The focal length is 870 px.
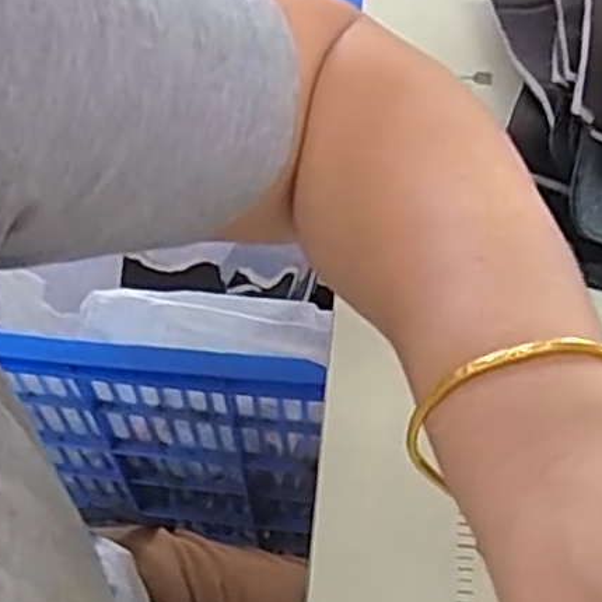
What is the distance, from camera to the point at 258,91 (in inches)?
11.15

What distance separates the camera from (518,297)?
21.6cm

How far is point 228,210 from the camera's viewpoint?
0.30 metres

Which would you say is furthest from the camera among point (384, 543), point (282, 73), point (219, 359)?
point (219, 359)

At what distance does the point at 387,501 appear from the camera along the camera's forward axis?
1.158 feet

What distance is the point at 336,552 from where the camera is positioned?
13.69 inches

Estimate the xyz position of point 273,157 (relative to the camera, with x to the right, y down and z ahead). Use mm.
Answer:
(-8, -44, 294)

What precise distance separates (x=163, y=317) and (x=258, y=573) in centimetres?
20.0

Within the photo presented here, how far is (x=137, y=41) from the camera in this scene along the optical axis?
25.7 centimetres

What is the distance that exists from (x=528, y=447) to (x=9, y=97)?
0.515 ft

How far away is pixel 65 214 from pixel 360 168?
0.09 meters

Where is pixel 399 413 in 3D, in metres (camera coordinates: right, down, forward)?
(0.042, 0.049, 0.367)

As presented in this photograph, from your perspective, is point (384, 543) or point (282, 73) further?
point (384, 543)

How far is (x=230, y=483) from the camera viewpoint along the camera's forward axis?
2.564 feet

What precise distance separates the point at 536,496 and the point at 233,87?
16.1cm

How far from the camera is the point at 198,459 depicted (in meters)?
0.73

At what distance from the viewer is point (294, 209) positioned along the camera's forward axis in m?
0.32

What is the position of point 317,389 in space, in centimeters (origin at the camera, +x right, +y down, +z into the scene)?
(1.2, 6.4, 60.1)

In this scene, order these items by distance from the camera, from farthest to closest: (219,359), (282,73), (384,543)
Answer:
1. (219,359)
2. (384,543)
3. (282,73)

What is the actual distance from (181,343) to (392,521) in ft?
0.97

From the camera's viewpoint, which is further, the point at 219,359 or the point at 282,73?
the point at 219,359
